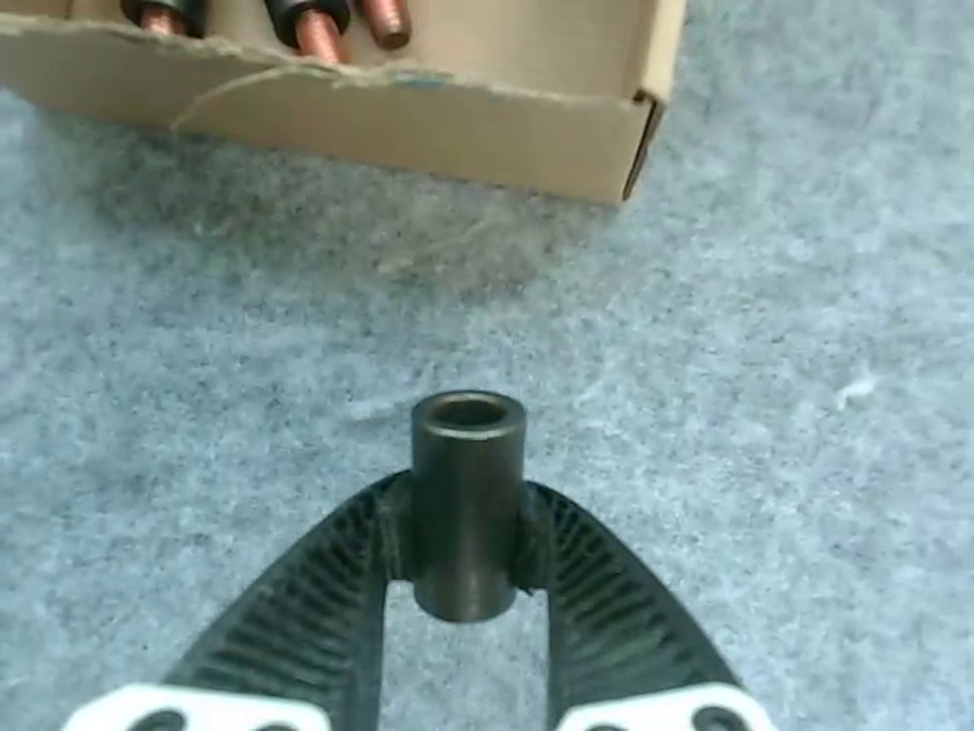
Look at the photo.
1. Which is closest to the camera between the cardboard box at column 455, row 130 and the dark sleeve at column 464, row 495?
the dark sleeve
